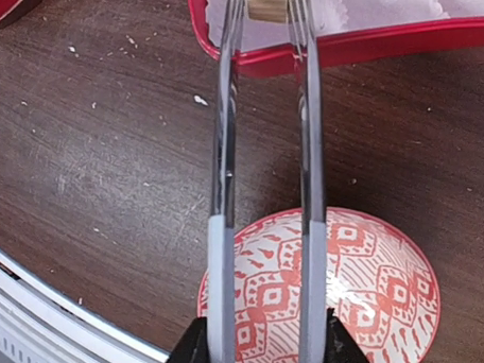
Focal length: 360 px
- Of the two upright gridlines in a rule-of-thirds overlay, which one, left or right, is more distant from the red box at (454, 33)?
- Left.
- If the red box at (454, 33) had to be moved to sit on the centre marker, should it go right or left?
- Left.
